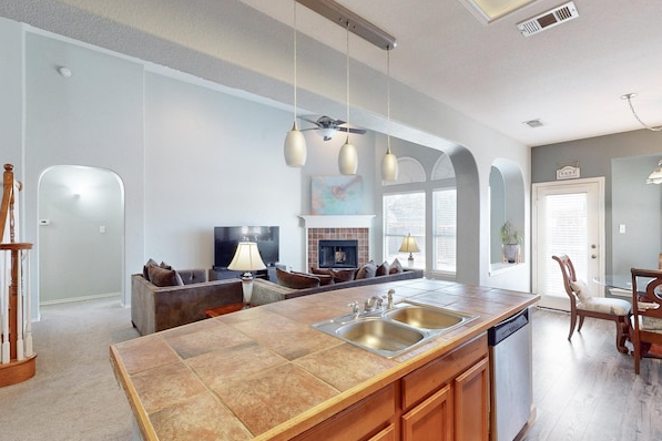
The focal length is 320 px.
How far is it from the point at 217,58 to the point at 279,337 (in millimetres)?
1463

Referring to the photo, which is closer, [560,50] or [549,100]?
[560,50]

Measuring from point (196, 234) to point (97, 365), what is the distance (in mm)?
3125

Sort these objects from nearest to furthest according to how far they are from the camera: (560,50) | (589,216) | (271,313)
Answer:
(271,313), (560,50), (589,216)

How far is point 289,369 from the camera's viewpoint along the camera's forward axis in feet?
3.66

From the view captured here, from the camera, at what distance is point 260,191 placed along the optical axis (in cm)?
684

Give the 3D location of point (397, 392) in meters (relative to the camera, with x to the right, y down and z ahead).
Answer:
(0.25, 0.64, 1.19)

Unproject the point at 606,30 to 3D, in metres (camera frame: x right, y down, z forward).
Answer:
(1.78, -1.23, 2.05)

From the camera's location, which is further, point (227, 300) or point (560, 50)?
point (227, 300)

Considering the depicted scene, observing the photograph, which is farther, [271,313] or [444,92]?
[444,92]

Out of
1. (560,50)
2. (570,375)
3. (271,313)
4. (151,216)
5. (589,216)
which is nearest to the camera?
(271,313)

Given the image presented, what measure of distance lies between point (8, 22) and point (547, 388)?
7092mm

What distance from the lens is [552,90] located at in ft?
9.93

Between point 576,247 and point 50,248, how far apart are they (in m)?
8.67

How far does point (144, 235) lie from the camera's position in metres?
5.54

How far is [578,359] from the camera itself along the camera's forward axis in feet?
10.4

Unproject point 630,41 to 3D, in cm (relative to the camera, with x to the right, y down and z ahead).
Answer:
(207, -123, 218)

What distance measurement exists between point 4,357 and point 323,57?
3665mm

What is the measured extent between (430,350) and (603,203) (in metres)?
4.88

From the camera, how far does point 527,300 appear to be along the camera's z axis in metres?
2.05

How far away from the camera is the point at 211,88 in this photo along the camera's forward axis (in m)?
6.24

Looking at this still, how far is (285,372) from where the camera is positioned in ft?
3.58

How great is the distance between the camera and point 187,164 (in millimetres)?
6004
